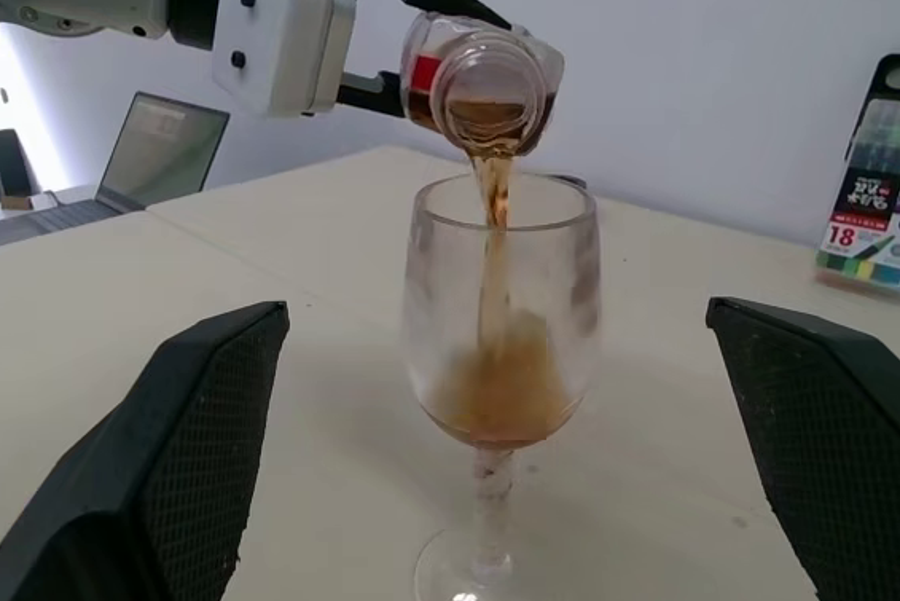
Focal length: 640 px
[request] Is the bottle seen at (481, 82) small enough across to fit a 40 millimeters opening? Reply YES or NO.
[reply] NO
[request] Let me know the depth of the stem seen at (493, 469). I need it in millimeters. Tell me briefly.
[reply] 240 millimeters or so.
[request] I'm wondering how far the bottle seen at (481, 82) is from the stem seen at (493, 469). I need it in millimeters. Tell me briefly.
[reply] It comes to 142 millimeters.
